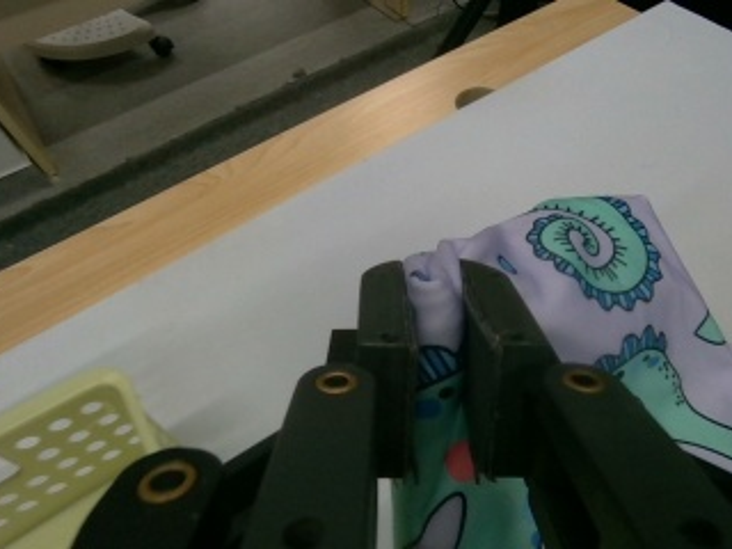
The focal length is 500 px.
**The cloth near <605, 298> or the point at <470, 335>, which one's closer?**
point at <470, 335>

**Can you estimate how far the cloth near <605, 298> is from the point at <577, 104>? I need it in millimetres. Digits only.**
378

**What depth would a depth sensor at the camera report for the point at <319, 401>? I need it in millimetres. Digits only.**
68

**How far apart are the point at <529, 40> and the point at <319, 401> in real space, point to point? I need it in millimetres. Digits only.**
566

